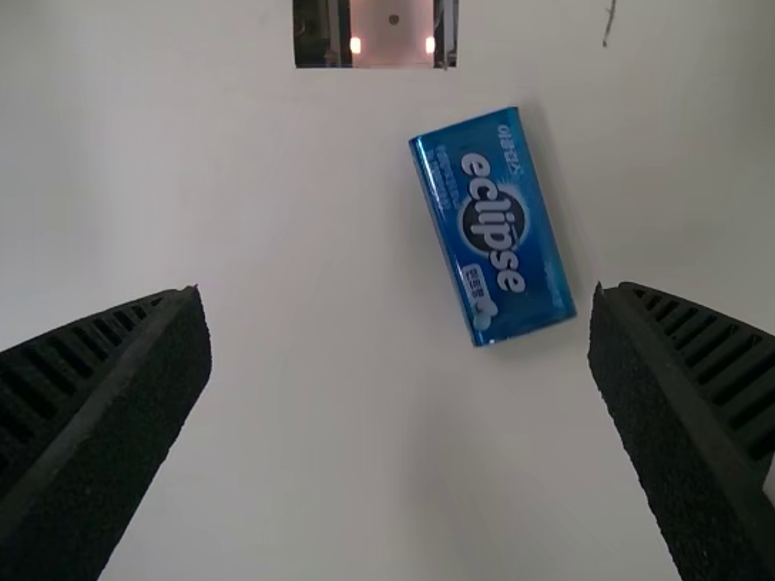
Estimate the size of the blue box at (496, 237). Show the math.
True size ≈ 7.3 cm
Endpoints: (462, 123), (525, 331)
Size in the image = √((525 − 462)² + (331 − 123)²) = 217 px
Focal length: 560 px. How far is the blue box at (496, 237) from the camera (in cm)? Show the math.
Depth = focal length × true size ÷ size in the image = 560 × 7.3 ÷ 217 = 18.8 cm
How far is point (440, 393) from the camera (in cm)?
21.5
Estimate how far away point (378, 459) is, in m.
0.22
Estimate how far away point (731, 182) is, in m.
0.20
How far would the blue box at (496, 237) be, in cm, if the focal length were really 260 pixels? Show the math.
Depth = focal length × true size ÷ size in the image = 260 × 7.3 ÷ 217 = 8.7 cm
